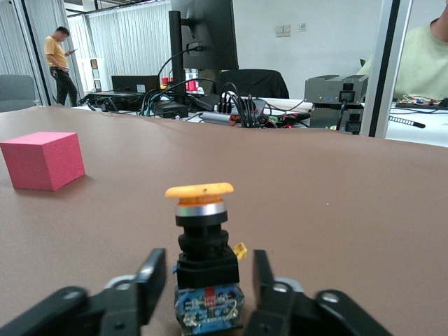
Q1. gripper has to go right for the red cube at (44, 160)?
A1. No.

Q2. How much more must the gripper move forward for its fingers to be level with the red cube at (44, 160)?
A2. 15.1 cm.

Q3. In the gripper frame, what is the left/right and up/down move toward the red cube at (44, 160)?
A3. Left: 19.9 cm and up: 6.1 cm.

